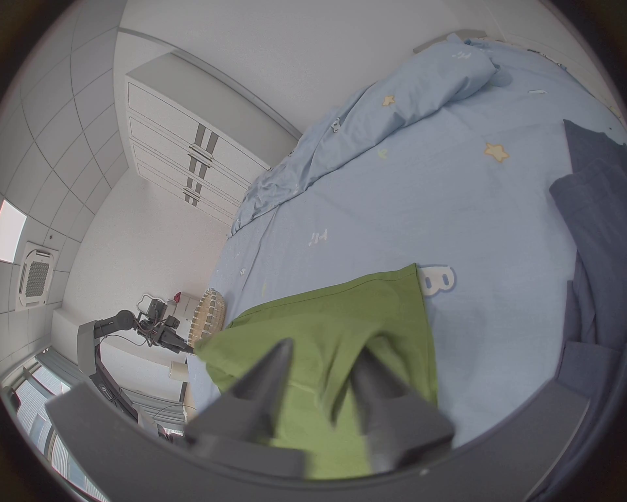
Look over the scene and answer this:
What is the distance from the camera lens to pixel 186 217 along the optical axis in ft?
7.849

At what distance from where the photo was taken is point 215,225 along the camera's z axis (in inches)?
104.16

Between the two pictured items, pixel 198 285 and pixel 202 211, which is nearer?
pixel 202 211

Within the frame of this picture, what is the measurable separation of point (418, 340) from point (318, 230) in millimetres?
282

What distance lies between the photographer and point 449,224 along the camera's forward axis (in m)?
0.165

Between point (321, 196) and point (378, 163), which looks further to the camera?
point (321, 196)

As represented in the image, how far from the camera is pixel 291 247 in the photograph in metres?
0.418

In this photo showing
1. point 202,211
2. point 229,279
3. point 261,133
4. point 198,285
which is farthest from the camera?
point 198,285

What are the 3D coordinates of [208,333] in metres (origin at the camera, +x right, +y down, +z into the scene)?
(-0.333, 0.260, 0.457)

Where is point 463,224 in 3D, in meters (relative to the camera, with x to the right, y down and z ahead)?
(0.170, -0.032, 0.151)

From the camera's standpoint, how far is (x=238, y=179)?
4.667ft

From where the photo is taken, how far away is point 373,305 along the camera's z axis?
0.168m

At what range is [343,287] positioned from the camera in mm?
235

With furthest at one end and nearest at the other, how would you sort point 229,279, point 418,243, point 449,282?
point 229,279 → point 418,243 → point 449,282

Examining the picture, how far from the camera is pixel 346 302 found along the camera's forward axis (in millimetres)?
200

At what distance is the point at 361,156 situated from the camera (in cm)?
38.1

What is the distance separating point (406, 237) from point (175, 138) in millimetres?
1810

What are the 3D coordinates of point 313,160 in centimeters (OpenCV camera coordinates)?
(0.2, -27.6, 47.9)

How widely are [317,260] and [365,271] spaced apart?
11.0 cm

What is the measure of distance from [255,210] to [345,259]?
0.695 meters

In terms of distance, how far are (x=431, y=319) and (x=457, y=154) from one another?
0.238m

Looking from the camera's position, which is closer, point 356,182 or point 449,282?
point 449,282

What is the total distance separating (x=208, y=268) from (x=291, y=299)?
10.425 feet
